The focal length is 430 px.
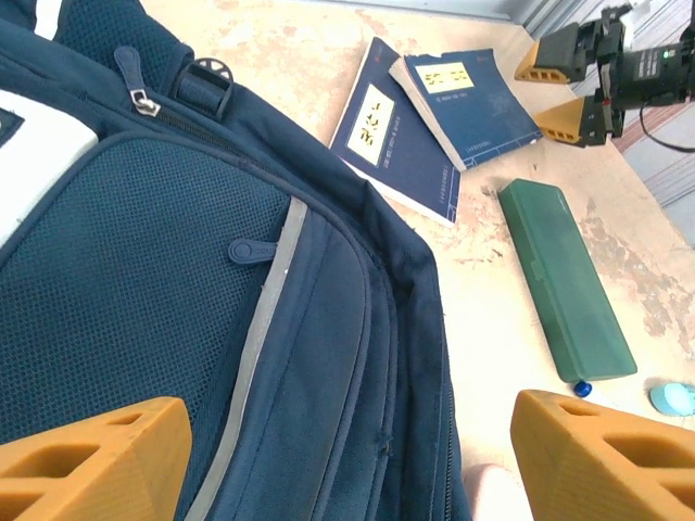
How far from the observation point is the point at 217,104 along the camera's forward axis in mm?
249

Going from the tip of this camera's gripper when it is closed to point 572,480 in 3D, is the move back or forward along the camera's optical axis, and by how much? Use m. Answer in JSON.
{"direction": "back", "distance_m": 0.022}

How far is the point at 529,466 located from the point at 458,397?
227mm

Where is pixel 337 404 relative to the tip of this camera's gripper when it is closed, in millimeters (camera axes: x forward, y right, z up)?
(95, -5, -29)

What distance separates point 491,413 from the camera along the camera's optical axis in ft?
1.01

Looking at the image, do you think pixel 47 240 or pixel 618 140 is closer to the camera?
pixel 47 240

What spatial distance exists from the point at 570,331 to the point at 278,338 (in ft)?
0.88

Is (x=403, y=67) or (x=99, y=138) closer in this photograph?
(x=99, y=138)

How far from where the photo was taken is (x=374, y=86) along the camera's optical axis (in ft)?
1.33

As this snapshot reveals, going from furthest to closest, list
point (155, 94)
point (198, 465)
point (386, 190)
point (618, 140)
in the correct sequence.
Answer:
point (618, 140), point (386, 190), point (155, 94), point (198, 465)

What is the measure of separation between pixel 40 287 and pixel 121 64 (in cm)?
13.4

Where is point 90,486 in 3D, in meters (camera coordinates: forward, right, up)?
(0.061, -0.036, -0.033)

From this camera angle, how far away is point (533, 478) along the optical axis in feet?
0.28

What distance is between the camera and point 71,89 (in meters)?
0.21

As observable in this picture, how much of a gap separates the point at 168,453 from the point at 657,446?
89 mm

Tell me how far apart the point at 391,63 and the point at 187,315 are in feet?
1.17

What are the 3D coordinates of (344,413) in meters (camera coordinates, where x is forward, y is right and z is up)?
(0.188, 0.000, -0.067)

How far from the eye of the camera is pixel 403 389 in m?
0.22

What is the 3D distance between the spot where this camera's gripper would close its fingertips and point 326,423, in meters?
0.10

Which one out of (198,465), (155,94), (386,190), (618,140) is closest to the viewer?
(198,465)

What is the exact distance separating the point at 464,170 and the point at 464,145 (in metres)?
0.03

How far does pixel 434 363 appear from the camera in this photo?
0.21 meters

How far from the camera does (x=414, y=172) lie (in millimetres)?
380

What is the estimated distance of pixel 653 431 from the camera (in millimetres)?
71

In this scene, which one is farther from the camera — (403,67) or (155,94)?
(403,67)

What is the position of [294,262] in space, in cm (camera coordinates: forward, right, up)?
(21.0, -2.4, -0.1)

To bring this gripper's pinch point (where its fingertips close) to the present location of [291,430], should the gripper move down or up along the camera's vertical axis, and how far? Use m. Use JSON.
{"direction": "down", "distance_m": 0.039}
